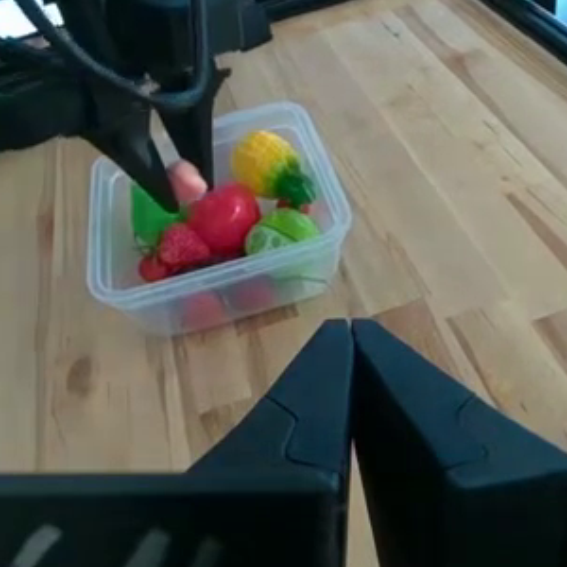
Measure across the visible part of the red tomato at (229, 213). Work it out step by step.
Physical size ≈ 4.9 cm
Edge pixels: (203, 240), (251, 192)
Size in pixels = sqrt((251 - 203)^2 + (240 - 192)^2) = 68 px
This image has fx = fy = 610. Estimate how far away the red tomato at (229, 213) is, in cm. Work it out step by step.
Distance from the camera = focal length * physical size / size in pixels = 610 * 4.9 / 68 = 44.0 cm
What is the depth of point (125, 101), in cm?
32.2
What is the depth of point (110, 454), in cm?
35.9
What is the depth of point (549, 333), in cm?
37.2
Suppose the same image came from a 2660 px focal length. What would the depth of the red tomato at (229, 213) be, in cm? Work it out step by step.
Distance from the camera = focal length * physical size / size in pixels = 2660 * 4.9 / 68 = 191.7 cm
